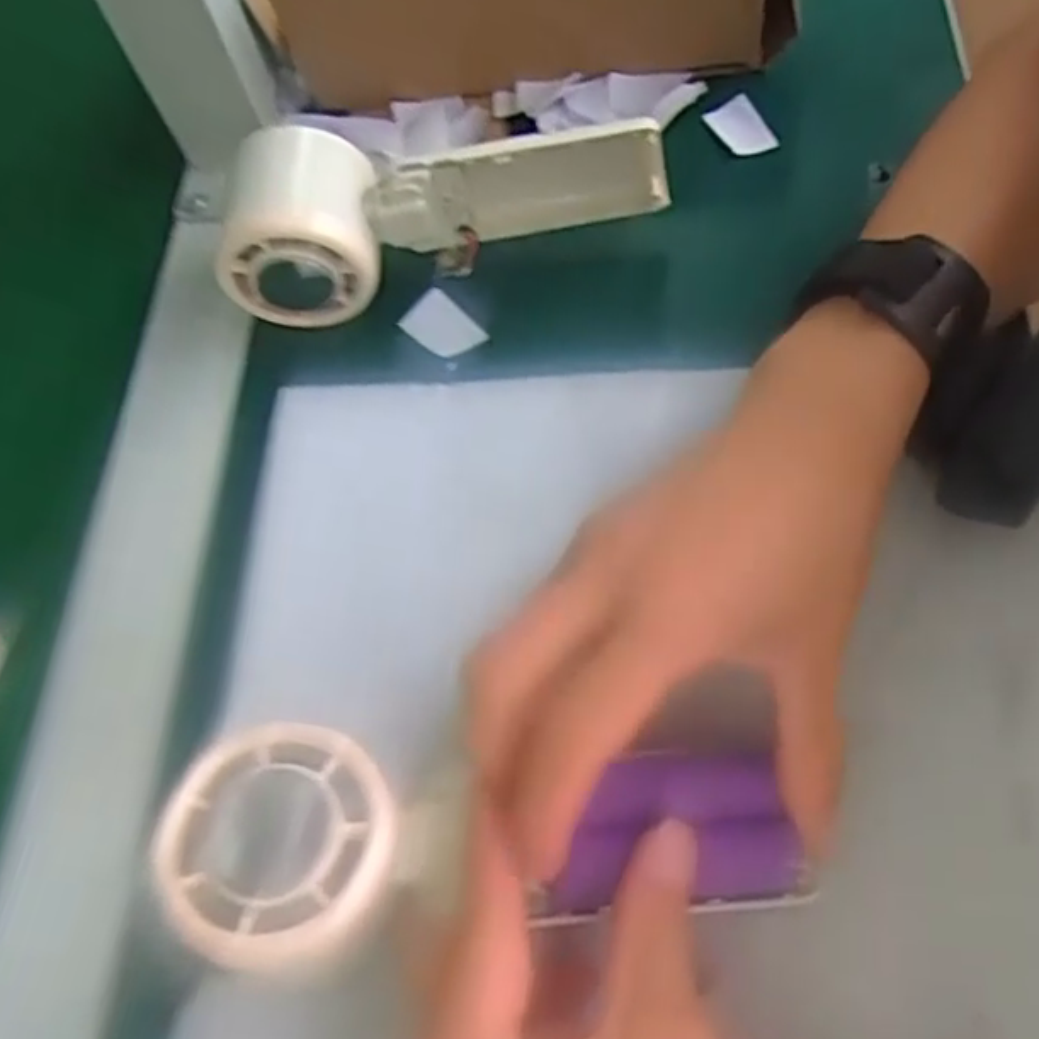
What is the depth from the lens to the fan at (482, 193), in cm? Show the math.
Edges: (225, 210), (669, 204)
Actual size across the view ≈ 16.7 cm
Size in pixels = √((669 − 225)² + (210 − 204)²) = 444 px
Focal length ≈ 1040 px
Depth = focal length × actual size ÷ size in pixels = 1040 × 16.7 ÷ 444 = 39.1 cm
